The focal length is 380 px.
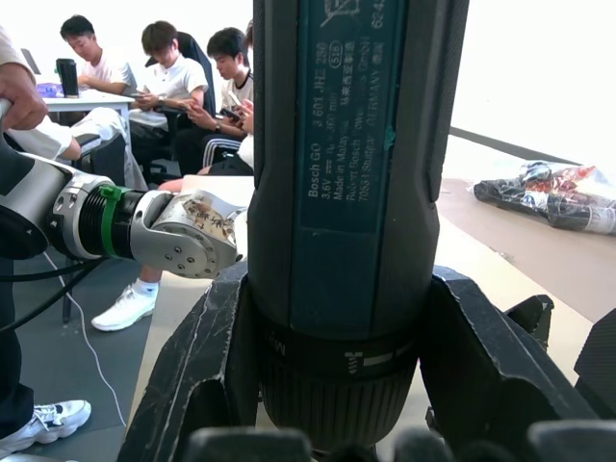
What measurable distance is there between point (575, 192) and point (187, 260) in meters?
0.608

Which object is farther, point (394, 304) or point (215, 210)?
point (215, 210)

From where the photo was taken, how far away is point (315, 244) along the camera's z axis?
0.212ft

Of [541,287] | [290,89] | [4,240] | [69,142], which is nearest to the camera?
[290,89]

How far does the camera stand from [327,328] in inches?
2.72

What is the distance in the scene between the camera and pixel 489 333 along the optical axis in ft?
0.203

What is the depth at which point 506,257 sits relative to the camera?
0.463 m

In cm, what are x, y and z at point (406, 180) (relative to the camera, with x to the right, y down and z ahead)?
(1.6, -0.8, 6.2)

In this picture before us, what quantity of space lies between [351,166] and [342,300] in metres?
0.024

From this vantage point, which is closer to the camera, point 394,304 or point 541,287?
point 394,304

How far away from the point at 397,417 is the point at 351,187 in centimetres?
6.0

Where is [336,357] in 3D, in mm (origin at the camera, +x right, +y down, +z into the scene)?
(5, 24, 71)

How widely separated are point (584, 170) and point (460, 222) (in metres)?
0.227

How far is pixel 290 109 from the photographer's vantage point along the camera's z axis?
61mm

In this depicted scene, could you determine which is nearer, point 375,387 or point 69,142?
point 375,387

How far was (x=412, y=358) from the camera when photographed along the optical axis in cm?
8.0

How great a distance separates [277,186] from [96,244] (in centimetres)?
26.5

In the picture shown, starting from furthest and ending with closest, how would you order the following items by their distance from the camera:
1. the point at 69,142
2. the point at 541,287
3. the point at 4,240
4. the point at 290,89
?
the point at 69,142 > the point at 541,287 > the point at 4,240 > the point at 290,89

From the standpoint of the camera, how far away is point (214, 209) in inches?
11.13

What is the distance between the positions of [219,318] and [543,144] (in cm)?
108.4

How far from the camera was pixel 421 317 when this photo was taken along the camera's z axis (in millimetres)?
76

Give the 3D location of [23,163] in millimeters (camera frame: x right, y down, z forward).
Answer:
(-205, -48, 267)

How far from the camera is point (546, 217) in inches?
23.45
